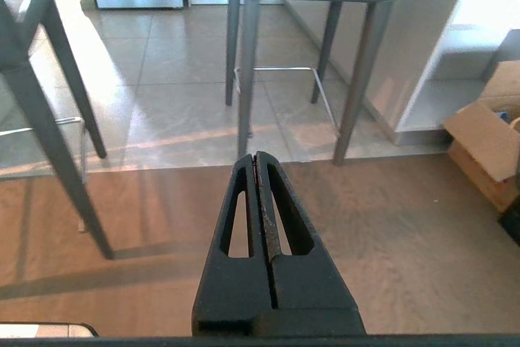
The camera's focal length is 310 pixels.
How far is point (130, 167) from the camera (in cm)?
104.3
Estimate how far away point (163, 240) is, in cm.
84.7
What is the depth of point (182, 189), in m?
0.98
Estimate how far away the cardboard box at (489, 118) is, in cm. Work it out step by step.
Actual size: about 38.4 cm
Endpoints: (475, 184), (502, 61)
Size in pixels = sqrt((502 - 475)^2 + (184 - 61)^2) = 126 px
Depth = focal length * actual size / size in pixels = 310 * 38.4 / 126 = 94.5 cm
